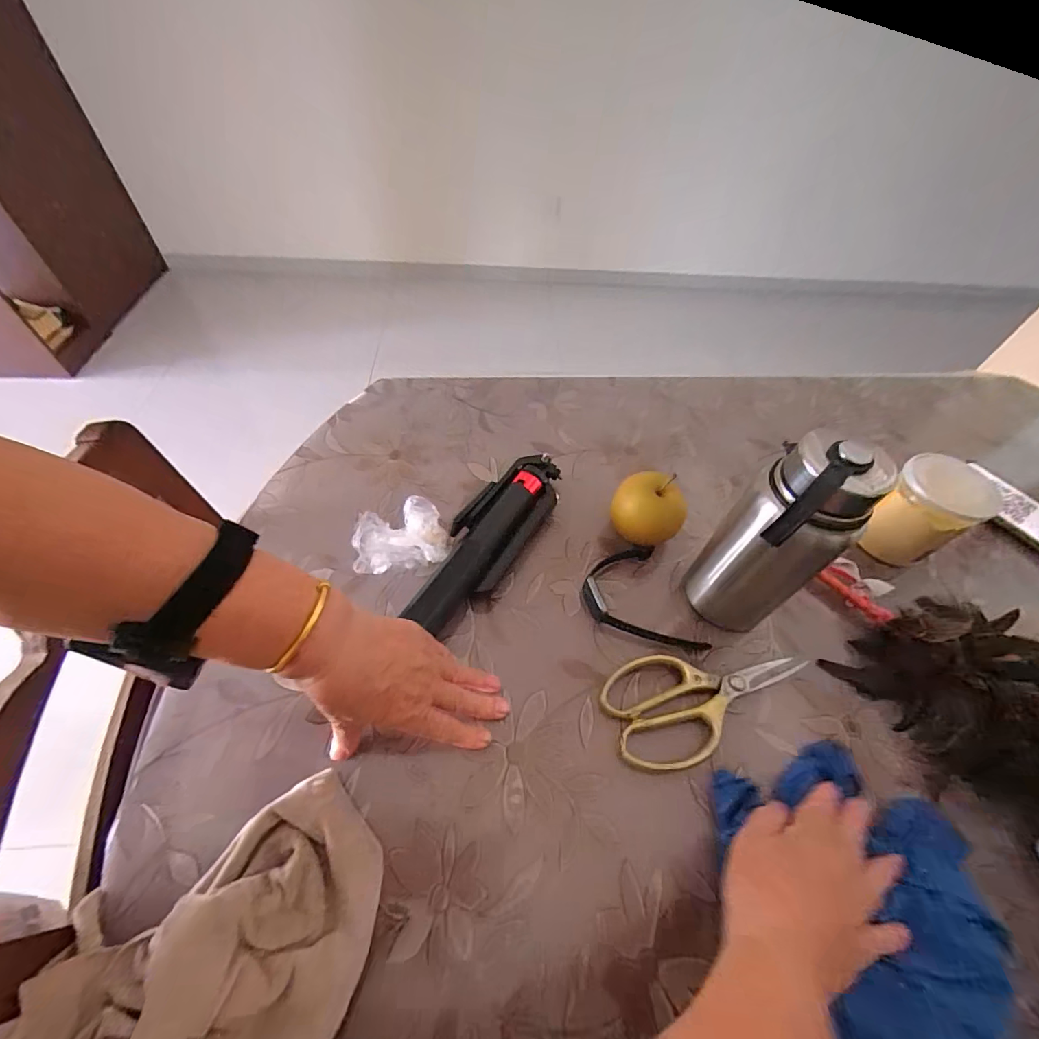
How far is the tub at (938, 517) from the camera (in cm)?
48.7
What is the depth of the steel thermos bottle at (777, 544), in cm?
38.6
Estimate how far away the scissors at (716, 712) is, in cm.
41.2
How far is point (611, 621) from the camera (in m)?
0.446
